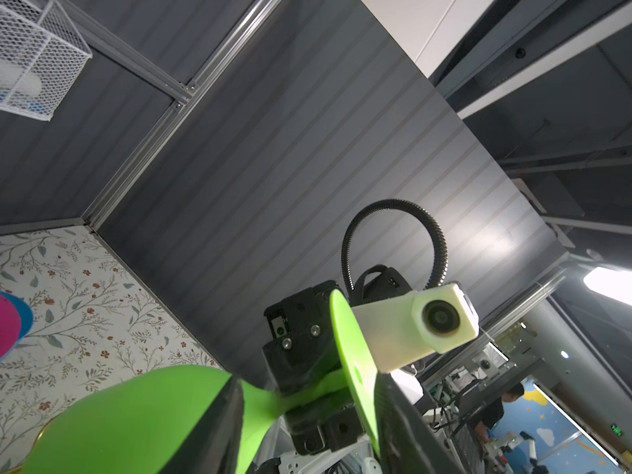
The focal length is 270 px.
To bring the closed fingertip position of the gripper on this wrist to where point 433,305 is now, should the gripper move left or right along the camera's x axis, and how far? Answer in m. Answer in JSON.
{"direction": "right", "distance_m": 0.080}

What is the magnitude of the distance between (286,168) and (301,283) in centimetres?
31.5

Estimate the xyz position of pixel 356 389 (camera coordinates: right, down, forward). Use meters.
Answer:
(0.014, 0.052, 0.097)

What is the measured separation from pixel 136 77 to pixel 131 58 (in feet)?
0.218

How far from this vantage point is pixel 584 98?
2.526 metres

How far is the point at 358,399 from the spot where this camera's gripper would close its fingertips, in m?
0.019

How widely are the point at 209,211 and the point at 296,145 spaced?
310 millimetres

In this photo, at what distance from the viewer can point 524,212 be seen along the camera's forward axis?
725 millimetres

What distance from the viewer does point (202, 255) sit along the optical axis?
0.795m

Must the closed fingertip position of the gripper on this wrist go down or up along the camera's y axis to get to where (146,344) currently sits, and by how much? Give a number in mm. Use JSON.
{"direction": "down", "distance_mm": 195}

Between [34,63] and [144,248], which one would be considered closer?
[34,63]

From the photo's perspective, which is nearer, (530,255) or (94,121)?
(94,121)

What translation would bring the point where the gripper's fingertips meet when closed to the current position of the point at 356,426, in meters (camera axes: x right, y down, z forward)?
(0.031, 0.070, 0.089)

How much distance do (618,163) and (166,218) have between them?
312.0cm

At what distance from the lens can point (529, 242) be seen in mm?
737

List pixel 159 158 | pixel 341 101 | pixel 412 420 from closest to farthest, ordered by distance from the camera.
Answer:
pixel 412 420 < pixel 341 101 < pixel 159 158

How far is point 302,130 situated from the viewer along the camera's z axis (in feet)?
2.385

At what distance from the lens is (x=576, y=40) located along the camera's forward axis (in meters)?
1.491

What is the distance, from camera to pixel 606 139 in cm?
243.7

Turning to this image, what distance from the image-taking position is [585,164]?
7.720ft

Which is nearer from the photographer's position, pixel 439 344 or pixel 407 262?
pixel 439 344

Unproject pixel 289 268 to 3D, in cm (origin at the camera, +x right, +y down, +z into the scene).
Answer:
(-7.9, 8.7, 78.5)

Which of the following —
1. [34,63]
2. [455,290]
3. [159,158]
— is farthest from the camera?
[159,158]

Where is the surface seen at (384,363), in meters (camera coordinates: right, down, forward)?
(0.045, 0.079, 0.179)

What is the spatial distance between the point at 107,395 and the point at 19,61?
384 mm

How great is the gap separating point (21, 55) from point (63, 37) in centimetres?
9.5

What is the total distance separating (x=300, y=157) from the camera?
73.8 cm
